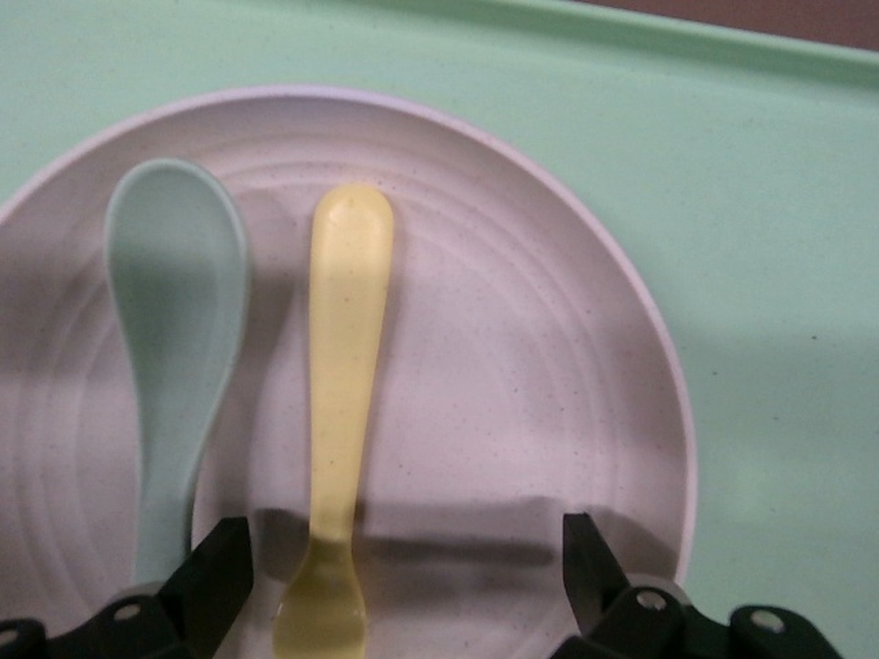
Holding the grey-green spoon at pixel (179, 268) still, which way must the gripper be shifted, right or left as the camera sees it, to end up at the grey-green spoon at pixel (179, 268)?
Left
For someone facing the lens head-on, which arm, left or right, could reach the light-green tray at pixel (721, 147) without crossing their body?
Left
